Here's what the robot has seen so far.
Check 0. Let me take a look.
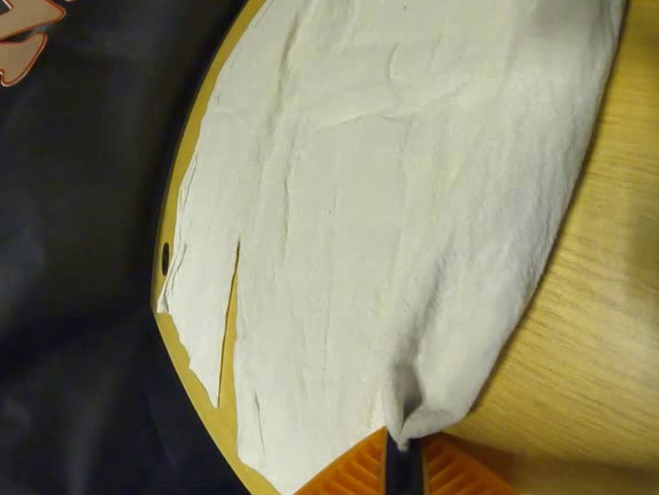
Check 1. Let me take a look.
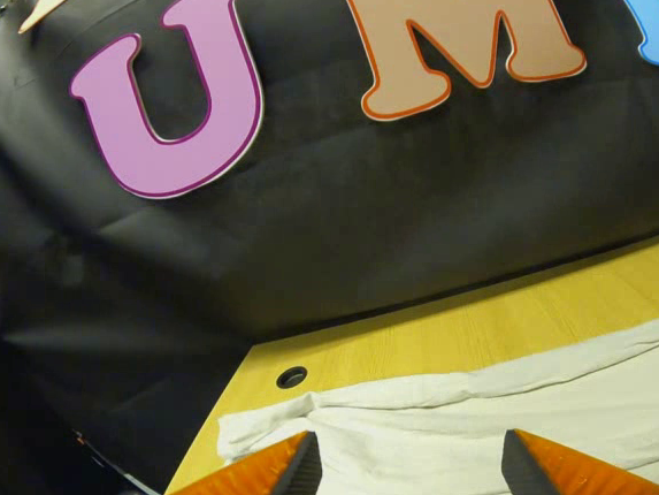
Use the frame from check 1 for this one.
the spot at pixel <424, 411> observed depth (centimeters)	34.1
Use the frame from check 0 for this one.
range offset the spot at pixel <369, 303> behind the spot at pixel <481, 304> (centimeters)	4.4
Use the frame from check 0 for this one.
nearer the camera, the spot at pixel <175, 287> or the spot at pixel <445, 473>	spot at pixel <445, 473>
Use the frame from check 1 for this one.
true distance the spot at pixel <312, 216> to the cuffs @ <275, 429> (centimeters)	31.0
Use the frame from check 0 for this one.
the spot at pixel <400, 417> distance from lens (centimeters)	11.7
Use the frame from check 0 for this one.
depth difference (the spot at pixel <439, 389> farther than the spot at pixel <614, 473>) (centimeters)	5.1
